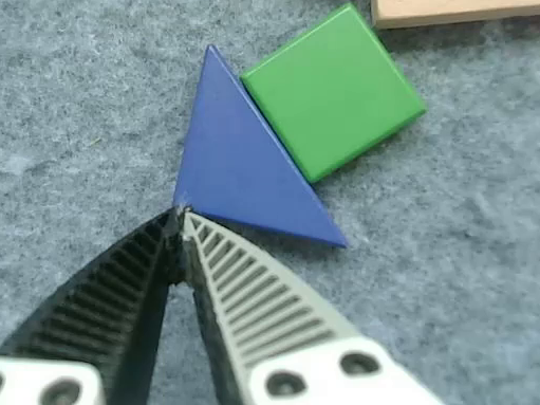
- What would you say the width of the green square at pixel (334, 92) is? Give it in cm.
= 3.5
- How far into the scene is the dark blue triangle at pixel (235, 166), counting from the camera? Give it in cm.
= 12.6
